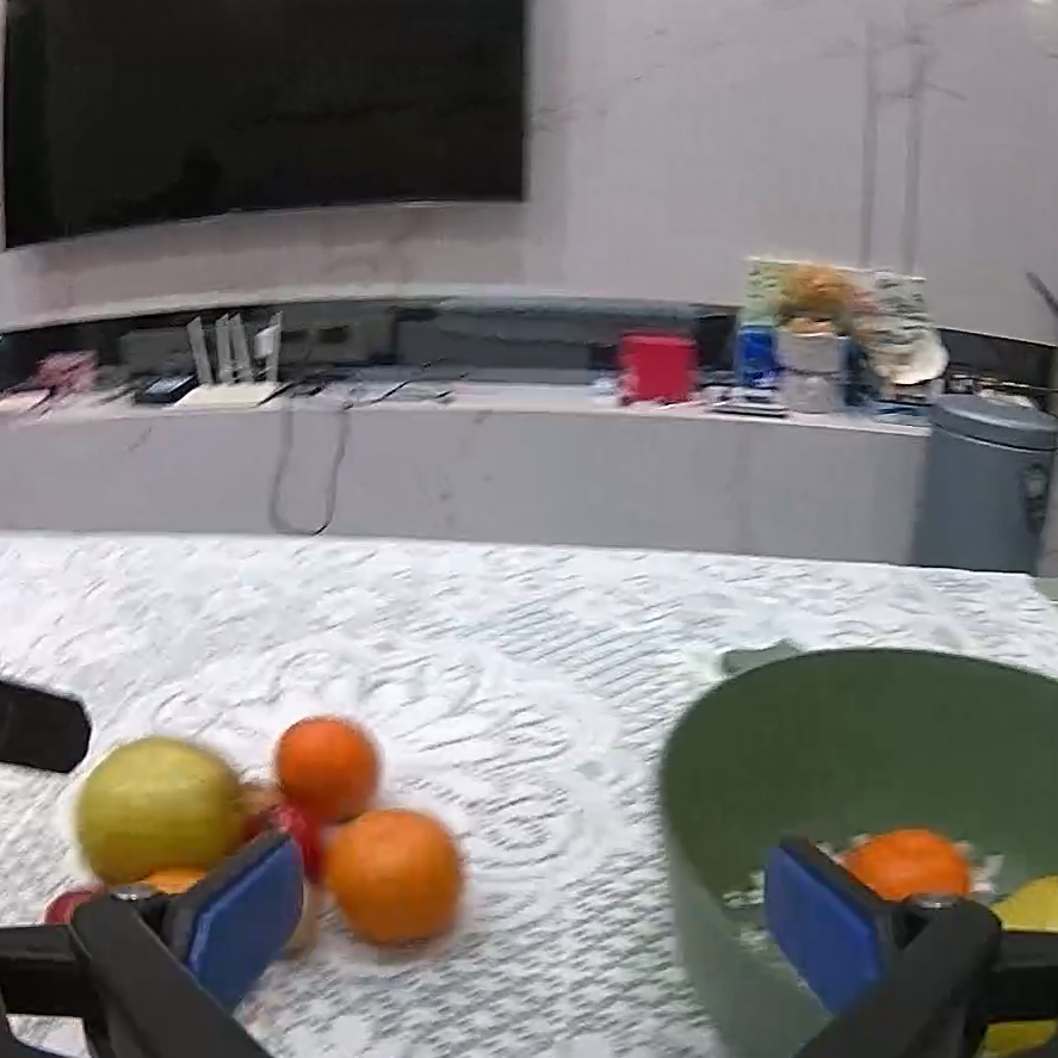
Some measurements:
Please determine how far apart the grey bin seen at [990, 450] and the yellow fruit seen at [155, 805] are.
145.4 cm
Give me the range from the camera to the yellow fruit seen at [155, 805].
27.7 cm
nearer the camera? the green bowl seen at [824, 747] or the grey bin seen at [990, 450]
the green bowl
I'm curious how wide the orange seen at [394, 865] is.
4.6 cm
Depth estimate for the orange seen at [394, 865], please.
28.4 cm
